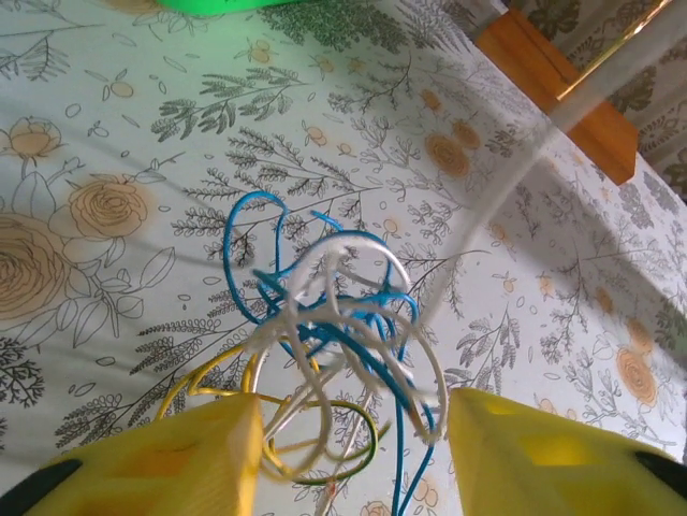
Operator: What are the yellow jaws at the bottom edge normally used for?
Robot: Gripping and picking things up
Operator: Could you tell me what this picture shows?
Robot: A tangle of blue, white and yellow strands lies on a flower-patterned surface between two yellow gripper fingers, with a bit of something green at the top and a piece of orange-brown wood at the upper right.
Operator: Work out which of the flowered table at (129, 129) and the spot at (468, 197) is closer to the camera.
Robot: the flowered table at (129, 129)
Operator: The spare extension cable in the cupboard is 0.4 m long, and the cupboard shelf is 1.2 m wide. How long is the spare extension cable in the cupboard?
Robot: The spare extension cable is 0.4 m long.
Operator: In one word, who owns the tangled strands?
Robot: Unknown
